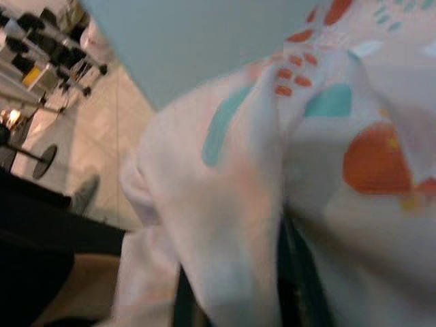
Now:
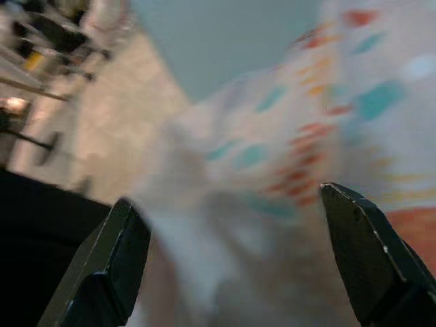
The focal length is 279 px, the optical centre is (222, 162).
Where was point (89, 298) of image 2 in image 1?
on the gripper
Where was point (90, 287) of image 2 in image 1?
on the gripper
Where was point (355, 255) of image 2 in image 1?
on the gripper
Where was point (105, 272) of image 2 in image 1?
on the gripper
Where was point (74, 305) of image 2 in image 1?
on the gripper
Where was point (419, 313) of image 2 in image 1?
on the gripper
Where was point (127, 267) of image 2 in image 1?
on the gripper
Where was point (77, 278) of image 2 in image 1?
on the gripper
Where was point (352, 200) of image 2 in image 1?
on the gripper
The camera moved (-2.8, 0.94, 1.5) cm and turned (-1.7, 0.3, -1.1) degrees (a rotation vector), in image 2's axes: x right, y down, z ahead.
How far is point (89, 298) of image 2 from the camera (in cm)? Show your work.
In image 1: it moves with the camera, so can't triangulate
Depth ≈ 6.5 cm
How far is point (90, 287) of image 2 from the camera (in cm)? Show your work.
In image 1: it moves with the camera, so can't triangulate
Depth ≈ 6.5 cm
